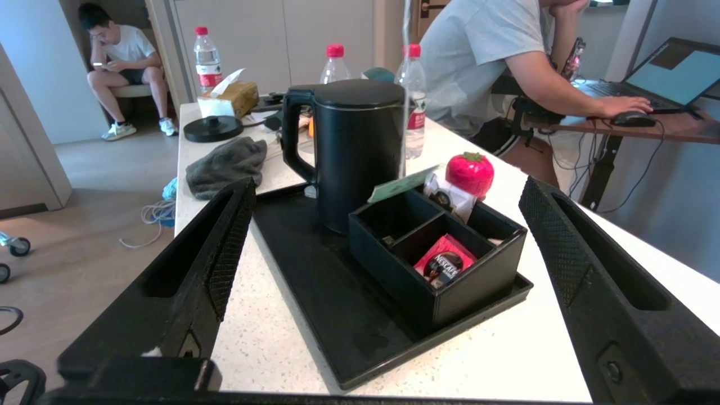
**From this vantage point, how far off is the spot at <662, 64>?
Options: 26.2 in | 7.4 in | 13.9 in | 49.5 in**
49.5 in

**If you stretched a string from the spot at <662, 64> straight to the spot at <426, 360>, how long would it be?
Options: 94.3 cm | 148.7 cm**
148.7 cm

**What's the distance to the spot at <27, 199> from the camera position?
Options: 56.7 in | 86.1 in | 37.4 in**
86.1 in

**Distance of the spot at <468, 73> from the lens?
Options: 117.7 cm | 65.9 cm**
117.7 cm

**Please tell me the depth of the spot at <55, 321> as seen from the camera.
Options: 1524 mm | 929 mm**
1524 mm

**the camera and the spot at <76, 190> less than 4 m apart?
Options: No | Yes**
Yes

